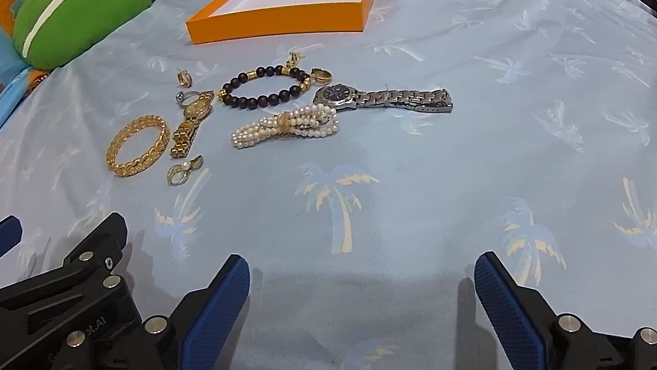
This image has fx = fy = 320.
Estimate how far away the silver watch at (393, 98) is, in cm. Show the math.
Physical size ≈ 9.1 cm
Edge pixels: (314, 96), (451, 100)
Size in the image = √((451 - 314)² + (100 - 96)²) = 137 px
Distance from the camera = focal length × physical size / size in the image = 320 × 9.1 / 137 = 21.3 cm
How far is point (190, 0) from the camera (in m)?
0.441
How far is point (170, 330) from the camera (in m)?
0.065
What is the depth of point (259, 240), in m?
0.146
